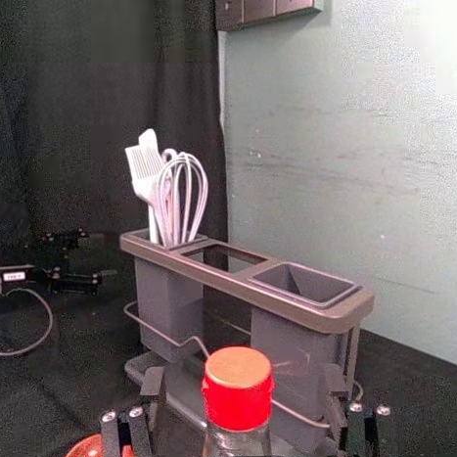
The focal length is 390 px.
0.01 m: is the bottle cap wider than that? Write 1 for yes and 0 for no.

1

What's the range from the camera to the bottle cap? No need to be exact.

0.15 m, roughly.

